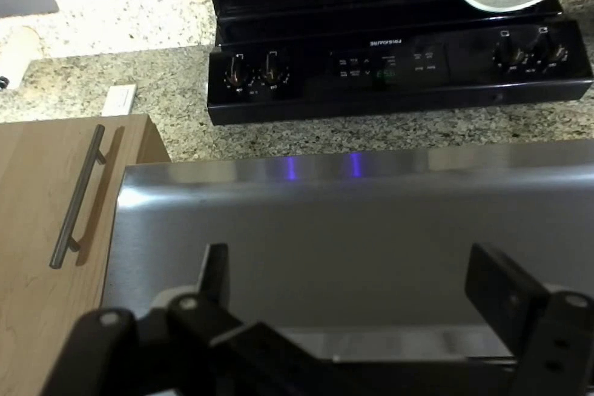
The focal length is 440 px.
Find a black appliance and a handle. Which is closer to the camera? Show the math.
Black appliance: at (315, 58), depth: about 95.0 cm
Handle: at (67, 244), depth: about 47.6 cm
Comparison: 47.6 < 95.0
Closer to the camera: handle
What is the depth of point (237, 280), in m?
0.39
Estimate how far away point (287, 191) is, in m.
0.33
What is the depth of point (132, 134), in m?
0.59
